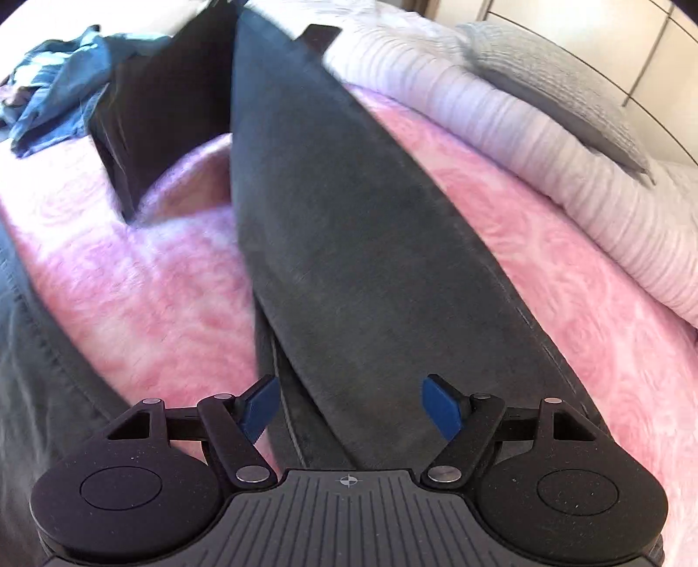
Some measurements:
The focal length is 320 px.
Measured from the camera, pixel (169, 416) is 0.081 m away.
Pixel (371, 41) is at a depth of 0.470 m.
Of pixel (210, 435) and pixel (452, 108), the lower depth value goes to pixel (210, 435).
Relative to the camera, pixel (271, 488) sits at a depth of 0.054 m.
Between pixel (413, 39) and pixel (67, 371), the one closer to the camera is pixel (67, 371).
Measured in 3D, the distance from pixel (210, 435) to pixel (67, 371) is 0.198 m.
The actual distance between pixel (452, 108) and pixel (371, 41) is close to 0.209 m.
